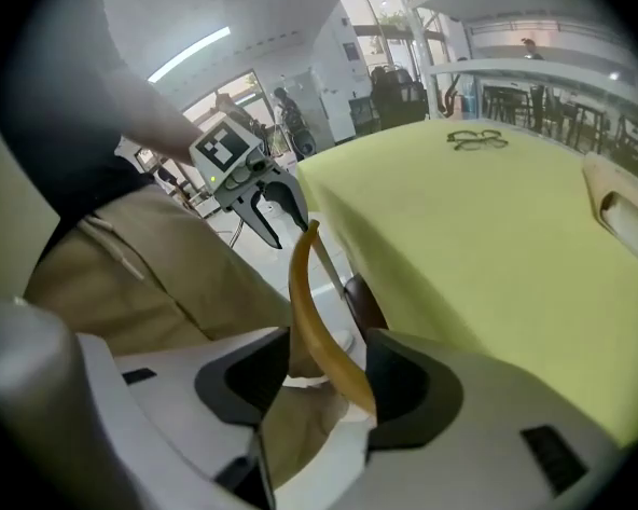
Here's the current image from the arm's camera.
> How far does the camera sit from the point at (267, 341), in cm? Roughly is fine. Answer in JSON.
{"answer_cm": 8}
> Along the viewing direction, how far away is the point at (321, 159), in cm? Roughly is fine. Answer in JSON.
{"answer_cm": 40}
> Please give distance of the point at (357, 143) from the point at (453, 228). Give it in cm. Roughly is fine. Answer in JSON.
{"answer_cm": 42}
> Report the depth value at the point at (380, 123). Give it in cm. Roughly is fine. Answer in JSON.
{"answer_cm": 316}
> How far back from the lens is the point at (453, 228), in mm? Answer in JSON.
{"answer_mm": 116}
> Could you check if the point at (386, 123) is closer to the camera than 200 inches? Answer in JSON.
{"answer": true}
